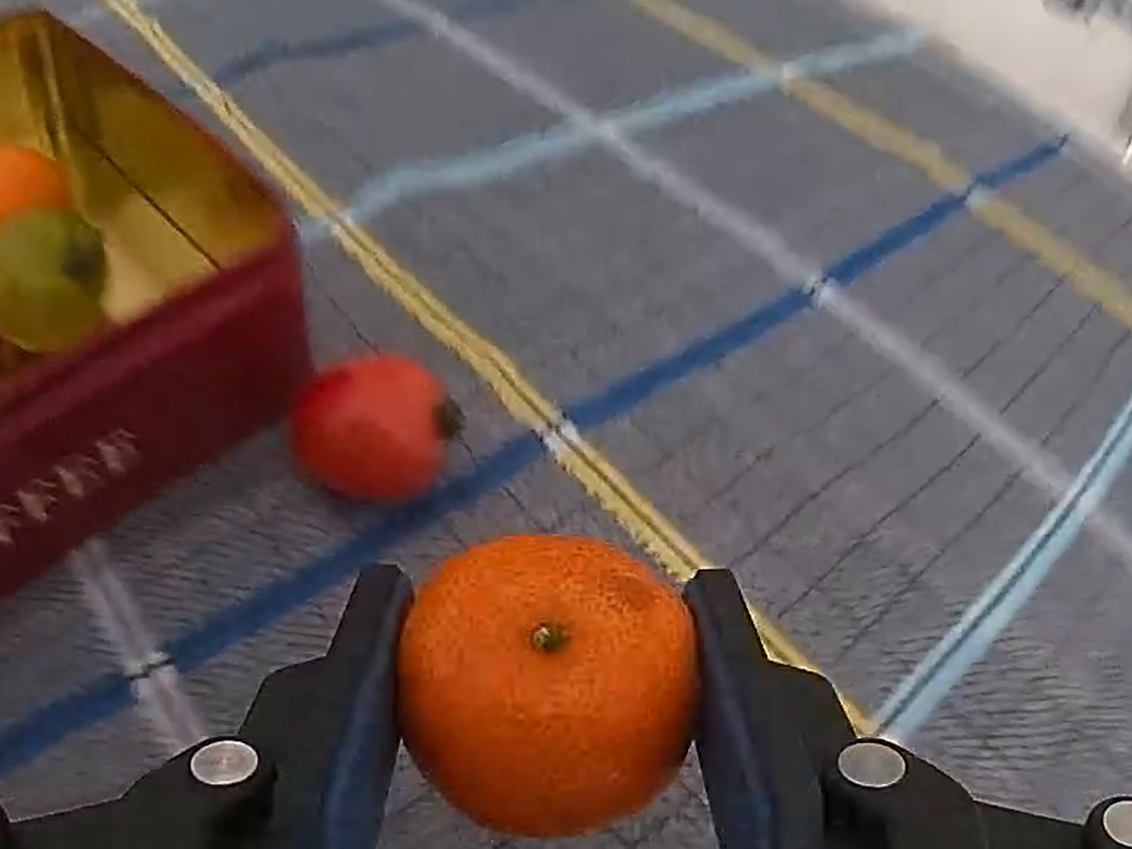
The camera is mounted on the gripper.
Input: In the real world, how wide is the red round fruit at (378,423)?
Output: approx. 34 millimeters
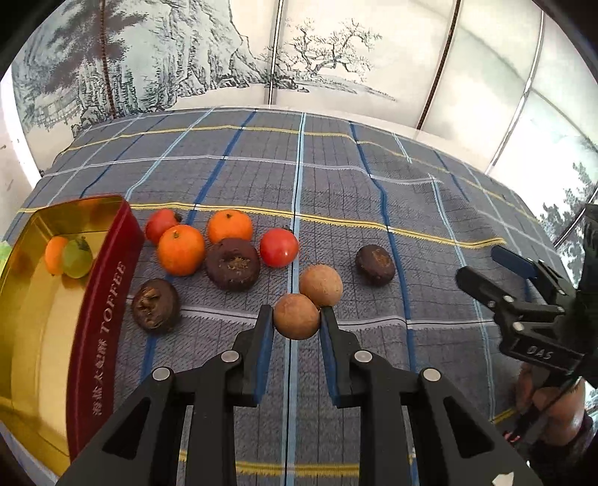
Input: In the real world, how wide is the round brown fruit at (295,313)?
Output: approx. 22 millimeters
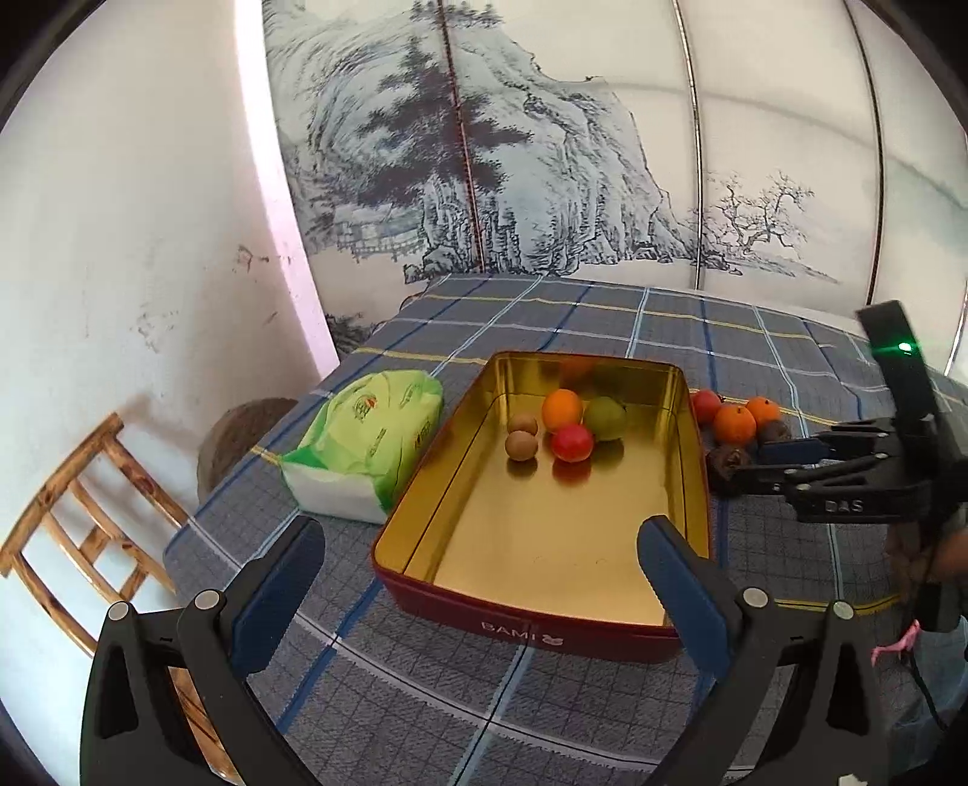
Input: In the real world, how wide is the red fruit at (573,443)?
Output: approx. 33 millimeters
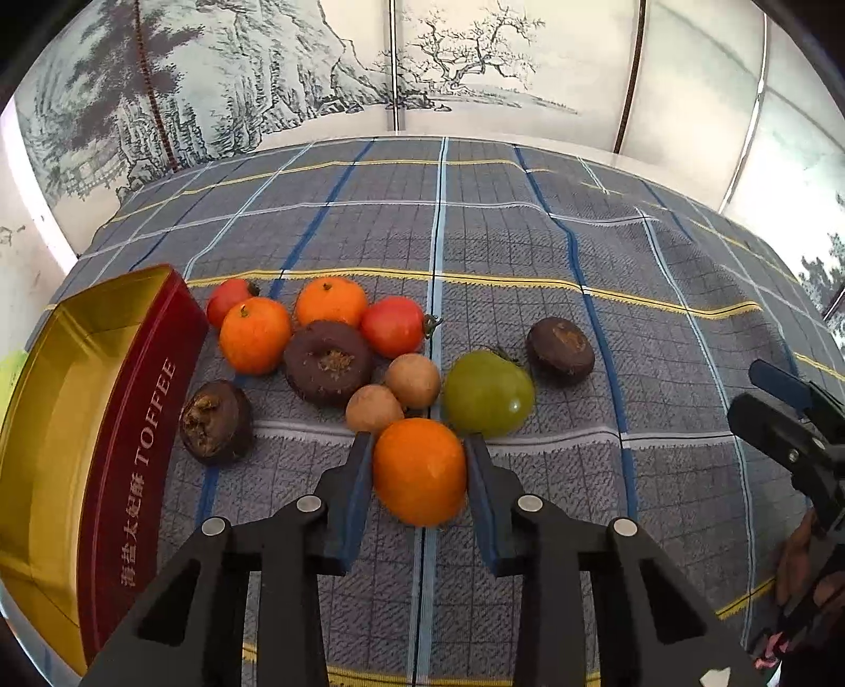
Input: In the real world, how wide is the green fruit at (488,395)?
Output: approx. 38 millimeters
